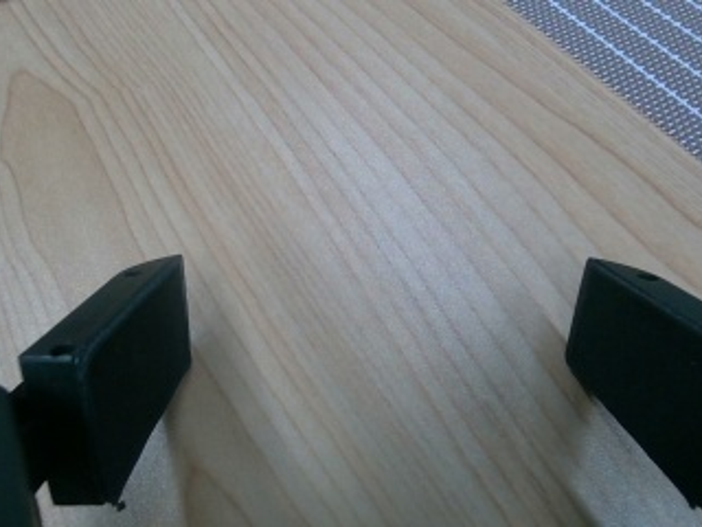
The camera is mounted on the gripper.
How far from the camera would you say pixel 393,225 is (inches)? 4.7 in.
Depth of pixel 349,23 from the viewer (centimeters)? 15.3 cm.
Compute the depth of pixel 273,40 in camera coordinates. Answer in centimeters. 14.8 cm.
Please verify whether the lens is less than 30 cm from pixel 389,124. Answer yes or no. Yes.
